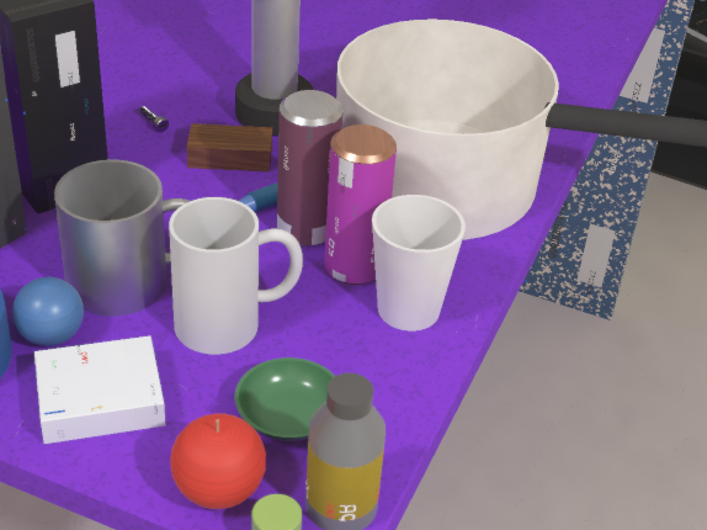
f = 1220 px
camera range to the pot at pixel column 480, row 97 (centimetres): 121.0
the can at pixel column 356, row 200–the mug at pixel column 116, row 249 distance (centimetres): 19.4
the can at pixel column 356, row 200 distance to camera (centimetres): 97.9
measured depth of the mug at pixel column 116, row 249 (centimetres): 95.1
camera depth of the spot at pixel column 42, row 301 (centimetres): 92.9
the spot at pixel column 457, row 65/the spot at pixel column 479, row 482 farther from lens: spot at pixel column 479, row 482
